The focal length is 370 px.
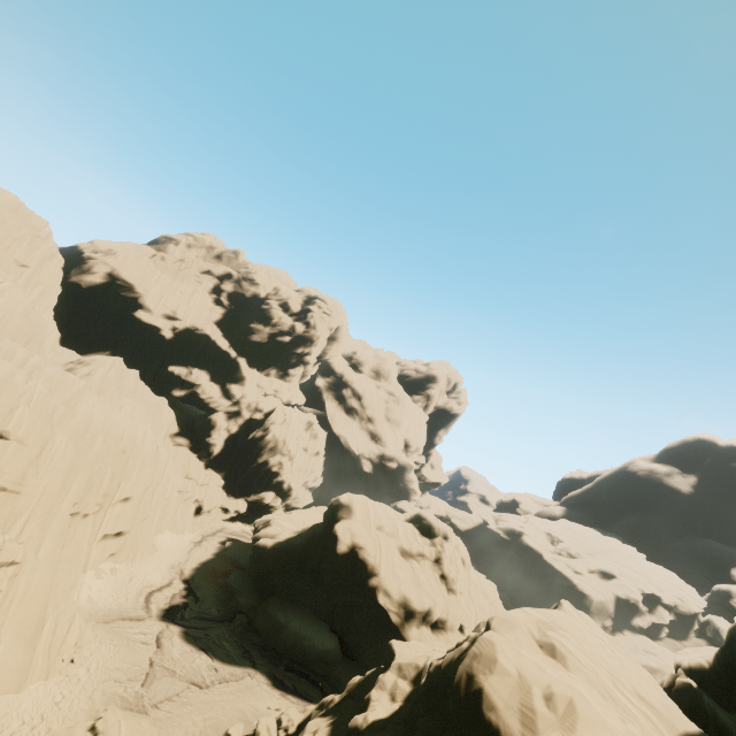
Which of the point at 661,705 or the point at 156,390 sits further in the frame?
the point at 156,390

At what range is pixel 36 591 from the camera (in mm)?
18891

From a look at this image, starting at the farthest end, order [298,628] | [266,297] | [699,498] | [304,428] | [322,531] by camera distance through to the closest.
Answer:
[699,498] > [266,297] > [304,428] > [322,531] > [298,628]

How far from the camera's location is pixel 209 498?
45062 mm

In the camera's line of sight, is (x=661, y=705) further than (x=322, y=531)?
No

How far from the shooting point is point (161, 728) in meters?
17.2

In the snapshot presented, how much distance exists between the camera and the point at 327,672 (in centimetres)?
2478

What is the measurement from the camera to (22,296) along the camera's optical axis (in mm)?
31391

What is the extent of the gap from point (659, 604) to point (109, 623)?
61.7 m

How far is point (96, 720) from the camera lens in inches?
606

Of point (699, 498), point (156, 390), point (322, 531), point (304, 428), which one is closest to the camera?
point (322, 531)

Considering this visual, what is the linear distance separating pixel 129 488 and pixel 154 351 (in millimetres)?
26453

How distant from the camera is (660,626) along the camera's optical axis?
46375 millimetres

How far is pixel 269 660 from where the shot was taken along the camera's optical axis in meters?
24.6

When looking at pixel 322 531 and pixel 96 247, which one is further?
pixel 96 247

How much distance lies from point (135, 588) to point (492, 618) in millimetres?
26543

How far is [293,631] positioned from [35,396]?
2310 cm

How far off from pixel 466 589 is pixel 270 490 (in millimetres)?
31286

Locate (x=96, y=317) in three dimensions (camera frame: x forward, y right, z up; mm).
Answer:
(47844, -35360, 6504)

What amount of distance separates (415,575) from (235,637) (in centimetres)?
1354

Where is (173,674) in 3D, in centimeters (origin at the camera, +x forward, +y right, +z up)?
(2052, -1087, -1709)

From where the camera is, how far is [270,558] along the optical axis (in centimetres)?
3080

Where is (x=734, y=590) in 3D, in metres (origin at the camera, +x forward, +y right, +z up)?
(52.38, 52.13, -31.67)
